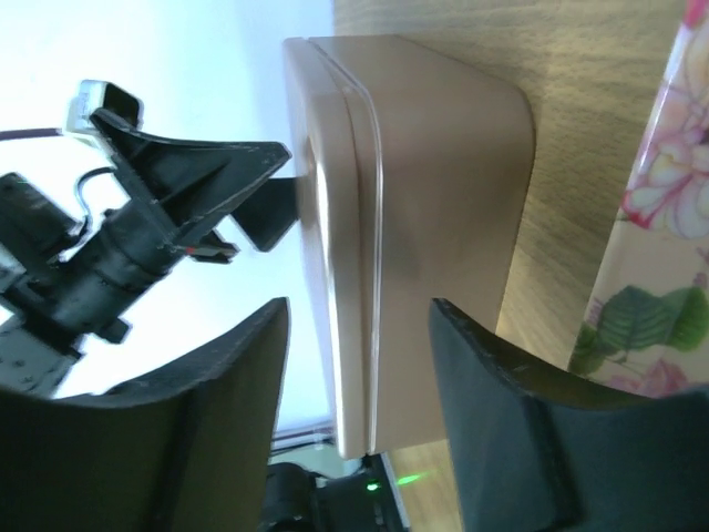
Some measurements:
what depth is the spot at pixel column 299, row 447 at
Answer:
30.3 in.
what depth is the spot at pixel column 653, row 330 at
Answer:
3.8 in.
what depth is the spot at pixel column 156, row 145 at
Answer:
10.2 in.
